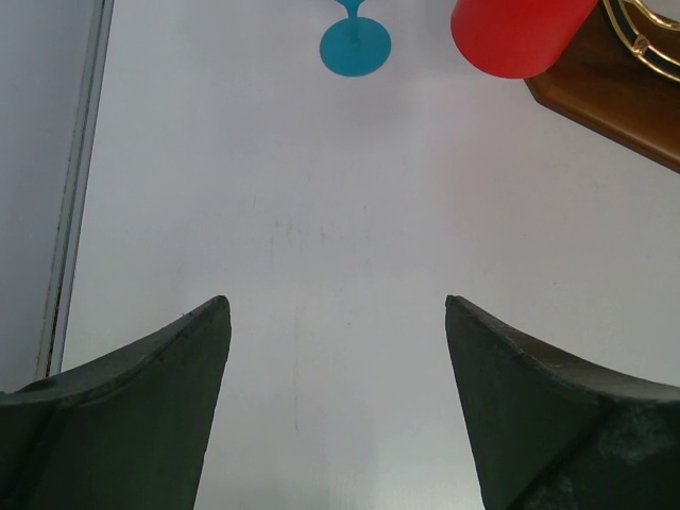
point (96, 44) z-depth:
48.7 cm
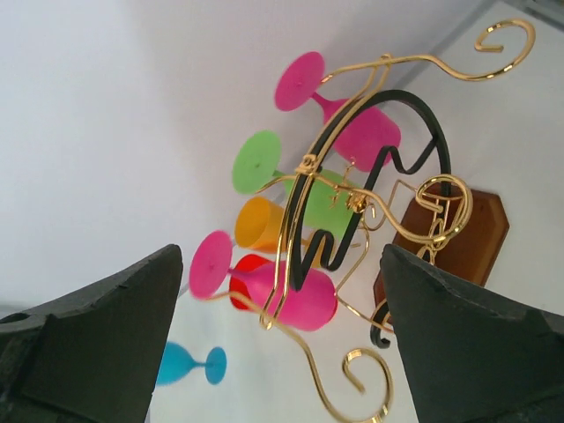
point (331, 396) z-depth:
52.2 cm
